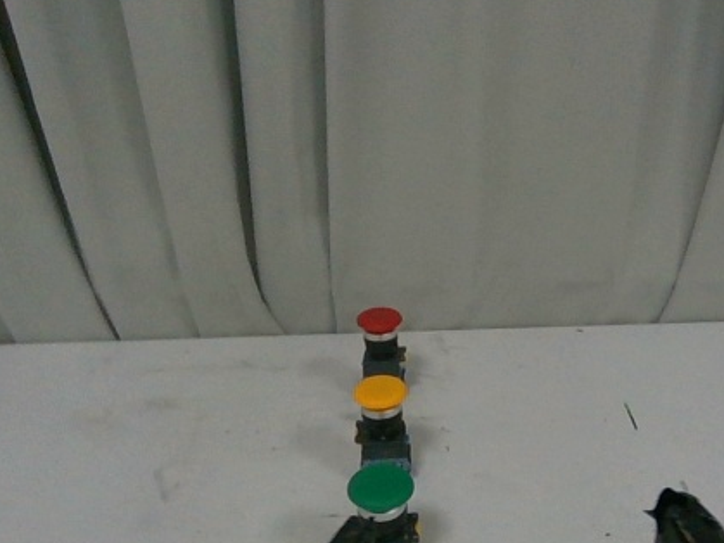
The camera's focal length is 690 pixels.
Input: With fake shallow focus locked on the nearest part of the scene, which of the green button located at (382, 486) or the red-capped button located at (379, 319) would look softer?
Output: the red-capped button
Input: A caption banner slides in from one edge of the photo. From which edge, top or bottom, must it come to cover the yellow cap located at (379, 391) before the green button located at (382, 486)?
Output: top
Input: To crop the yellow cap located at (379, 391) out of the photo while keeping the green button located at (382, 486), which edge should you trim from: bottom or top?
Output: top
